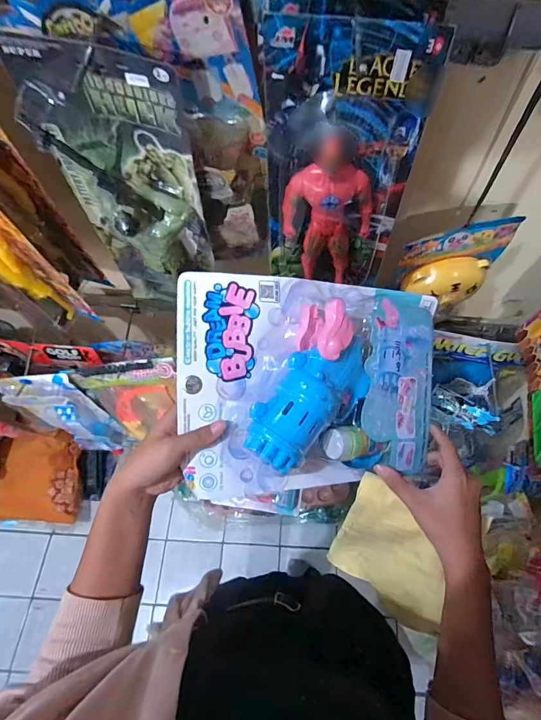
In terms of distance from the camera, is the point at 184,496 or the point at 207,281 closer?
the point at 207,281

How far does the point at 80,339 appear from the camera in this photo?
1.004 m

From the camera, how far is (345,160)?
1.306 ft

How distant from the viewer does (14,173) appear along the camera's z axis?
492 millimetres

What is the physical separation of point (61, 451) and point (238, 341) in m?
1.173

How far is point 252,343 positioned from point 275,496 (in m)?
0.942

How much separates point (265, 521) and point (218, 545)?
17.8 cm

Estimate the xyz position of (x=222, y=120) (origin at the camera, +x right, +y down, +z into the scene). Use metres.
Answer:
(-0.049, -0.257, 0.452)

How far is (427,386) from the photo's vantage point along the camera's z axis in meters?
0.430

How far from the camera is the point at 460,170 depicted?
55.1 centimetres

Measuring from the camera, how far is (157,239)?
46.4cm

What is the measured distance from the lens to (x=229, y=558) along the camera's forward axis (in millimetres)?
1274

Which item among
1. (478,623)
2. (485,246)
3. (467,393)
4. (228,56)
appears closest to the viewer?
(478,623)

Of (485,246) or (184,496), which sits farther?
(184,496)

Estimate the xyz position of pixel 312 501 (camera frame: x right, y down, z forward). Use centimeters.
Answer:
(14.1, 47.0, 123.1)

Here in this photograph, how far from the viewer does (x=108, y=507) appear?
0.364 m

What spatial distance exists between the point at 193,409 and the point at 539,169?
557 millimetres

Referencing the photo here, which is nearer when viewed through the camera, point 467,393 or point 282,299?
point 282,299

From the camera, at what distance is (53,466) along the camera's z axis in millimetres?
1303

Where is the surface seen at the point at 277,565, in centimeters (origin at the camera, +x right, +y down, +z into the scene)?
(2.7, 70.3, 126.2)

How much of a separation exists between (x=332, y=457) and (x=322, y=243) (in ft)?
0.817

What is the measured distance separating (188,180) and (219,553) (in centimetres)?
119.5

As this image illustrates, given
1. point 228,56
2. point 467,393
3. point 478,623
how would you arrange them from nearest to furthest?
point 478,623, point 228,56, point 467,393
